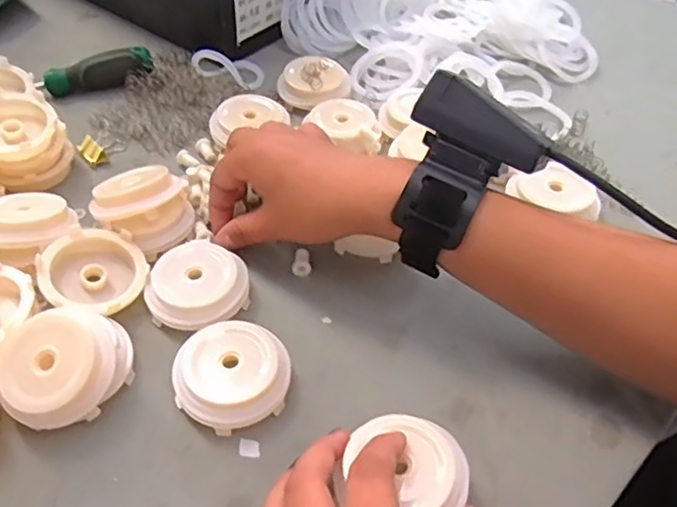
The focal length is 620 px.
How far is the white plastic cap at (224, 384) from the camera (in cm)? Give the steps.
Endpoints: (171, 378), (291, 378)
True size ≈ 6.2 cm
Size in the image = 291 - 171 = 120 px
Distance = focal length × true size / size in the image = 620 × 6.2 / 120 = 32.0 cm
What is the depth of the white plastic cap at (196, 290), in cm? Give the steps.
Endpoints: (144, 289), (249, 289)
True size ≈ 6.1 cm
Size in the image = 249 - 144 = 105 px
Distance = focal length × true size / size in the image = 620 × 6.1 / 105 = 36.0 cm
